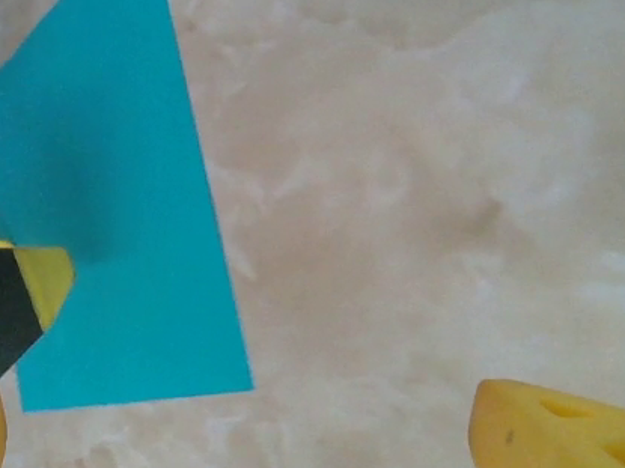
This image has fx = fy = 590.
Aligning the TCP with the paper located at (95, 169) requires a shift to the left.
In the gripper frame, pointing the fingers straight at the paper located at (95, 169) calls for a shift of 6.4 cm left and 3.9 cm down.
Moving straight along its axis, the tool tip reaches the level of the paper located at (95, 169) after 18.2 cm.
